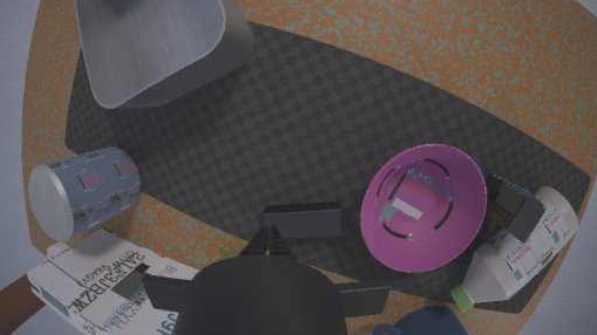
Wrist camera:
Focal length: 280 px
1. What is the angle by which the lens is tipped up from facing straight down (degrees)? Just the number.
14
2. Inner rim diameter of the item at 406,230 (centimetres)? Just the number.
10.5
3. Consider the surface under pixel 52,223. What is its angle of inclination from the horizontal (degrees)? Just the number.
0
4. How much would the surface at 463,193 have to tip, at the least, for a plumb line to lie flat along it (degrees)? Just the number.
34
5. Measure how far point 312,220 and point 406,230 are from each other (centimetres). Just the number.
8.8
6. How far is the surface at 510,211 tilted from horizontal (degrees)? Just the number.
89
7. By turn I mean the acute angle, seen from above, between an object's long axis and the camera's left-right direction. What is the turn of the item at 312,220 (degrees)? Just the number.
6
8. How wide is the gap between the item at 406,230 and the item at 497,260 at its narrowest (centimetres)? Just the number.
4.0
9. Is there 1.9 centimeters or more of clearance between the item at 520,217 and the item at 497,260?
no
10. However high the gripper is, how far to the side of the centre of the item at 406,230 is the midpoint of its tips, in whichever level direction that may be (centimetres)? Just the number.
11.7
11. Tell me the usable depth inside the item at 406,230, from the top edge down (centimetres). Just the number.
4.3
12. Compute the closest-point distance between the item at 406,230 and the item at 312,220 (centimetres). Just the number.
2.3
